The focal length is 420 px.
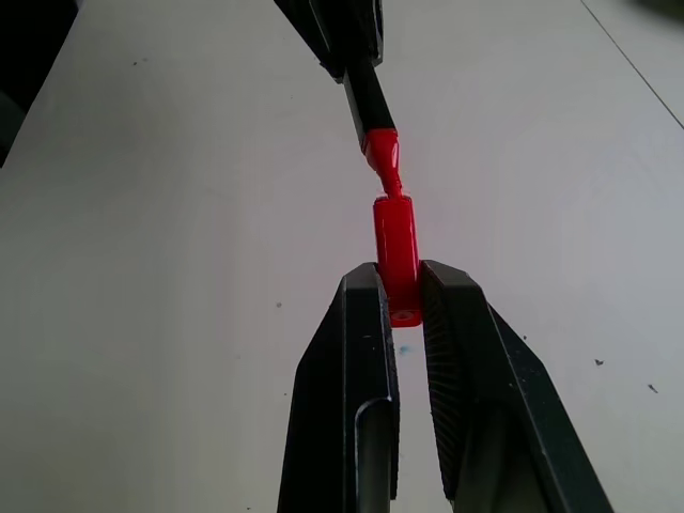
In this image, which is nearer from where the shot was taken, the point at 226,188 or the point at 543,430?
the point at 543,430

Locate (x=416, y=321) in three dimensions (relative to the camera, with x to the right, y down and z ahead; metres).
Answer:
(0.019, 0.015, 0.099)

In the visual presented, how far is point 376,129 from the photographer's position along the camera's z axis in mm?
114

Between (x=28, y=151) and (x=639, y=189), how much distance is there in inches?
13.17

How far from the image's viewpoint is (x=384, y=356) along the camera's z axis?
0.212 ft

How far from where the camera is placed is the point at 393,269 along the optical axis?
3.84 inches

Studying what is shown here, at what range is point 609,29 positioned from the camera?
1.039 feet

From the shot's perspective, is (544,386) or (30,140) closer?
(544,386)

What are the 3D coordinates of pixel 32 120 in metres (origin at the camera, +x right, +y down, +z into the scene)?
(-0.177, -0.079, 0.243)

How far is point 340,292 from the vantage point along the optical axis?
0.08 meters

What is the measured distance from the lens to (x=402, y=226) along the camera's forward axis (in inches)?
3.96

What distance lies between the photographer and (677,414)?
0.16m

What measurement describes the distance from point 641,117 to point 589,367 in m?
0.18

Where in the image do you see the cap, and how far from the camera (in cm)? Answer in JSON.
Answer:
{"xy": [395, 258], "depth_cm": 9.8}

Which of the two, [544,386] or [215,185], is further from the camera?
[215,185]

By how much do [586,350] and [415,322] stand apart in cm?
11.2

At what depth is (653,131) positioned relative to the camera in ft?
0.83

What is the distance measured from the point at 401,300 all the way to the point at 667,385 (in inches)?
5.54
